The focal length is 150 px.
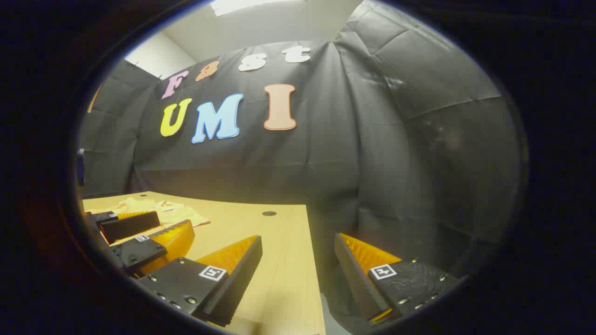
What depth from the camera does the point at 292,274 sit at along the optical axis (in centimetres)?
17.2

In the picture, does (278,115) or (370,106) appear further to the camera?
(278,115)

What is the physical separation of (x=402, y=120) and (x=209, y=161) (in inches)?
36.28

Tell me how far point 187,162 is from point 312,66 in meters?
1.009

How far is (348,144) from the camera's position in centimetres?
63.5

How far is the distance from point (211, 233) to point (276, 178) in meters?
0.430

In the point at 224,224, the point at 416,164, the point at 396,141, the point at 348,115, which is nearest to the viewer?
the point at 224,224

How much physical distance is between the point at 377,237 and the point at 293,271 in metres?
0.507

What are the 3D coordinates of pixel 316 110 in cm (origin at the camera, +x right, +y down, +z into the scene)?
(9.2, -34.9, 68.9)

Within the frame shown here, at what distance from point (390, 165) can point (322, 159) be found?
30.0cm

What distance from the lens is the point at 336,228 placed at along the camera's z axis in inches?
24.72

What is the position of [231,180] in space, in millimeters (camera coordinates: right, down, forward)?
(-327, 48, 676)

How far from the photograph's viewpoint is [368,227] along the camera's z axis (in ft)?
1.817

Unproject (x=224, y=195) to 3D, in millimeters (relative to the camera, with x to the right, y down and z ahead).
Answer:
(-368, 133, 669)

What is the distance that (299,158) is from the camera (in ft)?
2.248

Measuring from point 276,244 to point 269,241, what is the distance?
0.071ft

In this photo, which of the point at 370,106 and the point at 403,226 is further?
the point at 370,106

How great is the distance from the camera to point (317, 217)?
2.103 feet

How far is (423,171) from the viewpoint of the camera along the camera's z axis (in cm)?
41.3

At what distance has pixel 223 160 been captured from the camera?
2.247 ft

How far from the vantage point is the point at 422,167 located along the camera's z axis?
41.5 cm

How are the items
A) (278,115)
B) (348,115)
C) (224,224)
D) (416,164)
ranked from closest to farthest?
(224,224) < (416,164) < (348,115) < (278,115)

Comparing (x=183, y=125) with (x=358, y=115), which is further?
(x=183, y=125)
